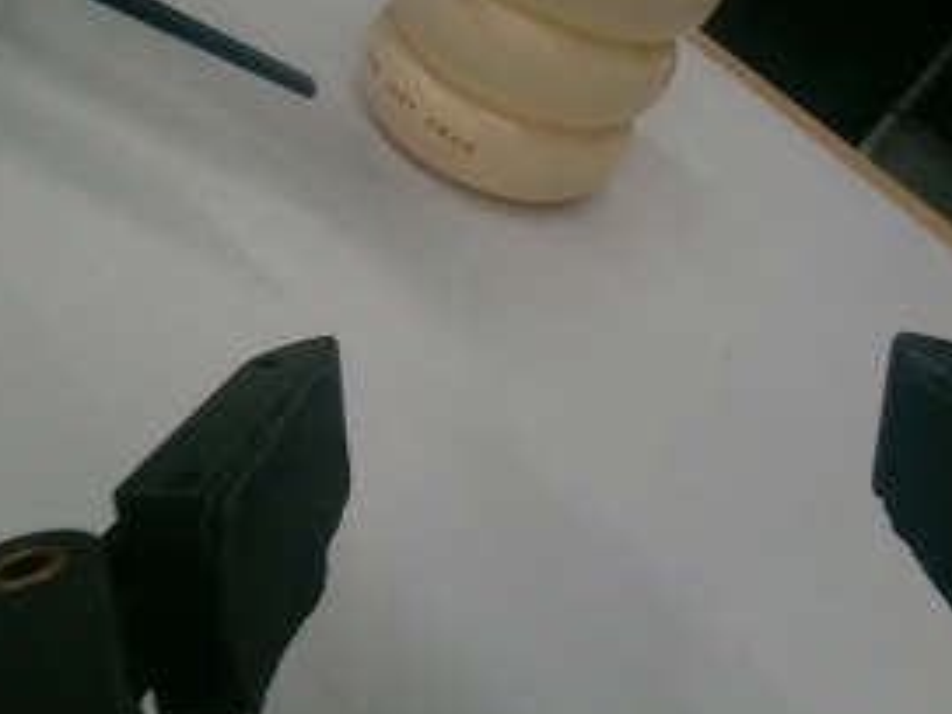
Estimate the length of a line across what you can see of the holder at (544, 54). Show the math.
Physical size ~ 10.5 cm
Edges: (362, 57), (677, 57)
Apparent size = 677 - 362 = 315 px
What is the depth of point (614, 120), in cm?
25.3
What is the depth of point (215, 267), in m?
0.20
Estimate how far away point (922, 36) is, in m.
1.74
